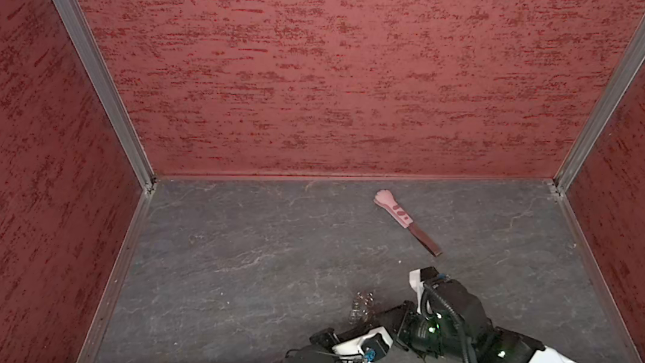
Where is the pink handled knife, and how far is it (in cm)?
(384, 198), 115.1 cm
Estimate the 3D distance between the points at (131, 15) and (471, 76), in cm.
76.1
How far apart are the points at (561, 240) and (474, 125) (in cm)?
36.9
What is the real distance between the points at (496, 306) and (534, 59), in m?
0.57
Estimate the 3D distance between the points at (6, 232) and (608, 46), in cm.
125.9
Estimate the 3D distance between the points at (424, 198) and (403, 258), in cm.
21.8
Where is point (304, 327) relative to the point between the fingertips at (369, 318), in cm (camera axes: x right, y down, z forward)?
-12.9, 5.7, 16.5
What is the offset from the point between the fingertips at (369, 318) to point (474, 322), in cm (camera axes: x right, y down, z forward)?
13.0, -3.6, -18.7
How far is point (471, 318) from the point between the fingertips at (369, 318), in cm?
23.5
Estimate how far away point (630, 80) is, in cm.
100.3
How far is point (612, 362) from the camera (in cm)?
91.4
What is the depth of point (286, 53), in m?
0.97
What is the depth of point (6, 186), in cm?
74.3
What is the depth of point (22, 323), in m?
0.78
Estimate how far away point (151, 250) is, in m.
1.08
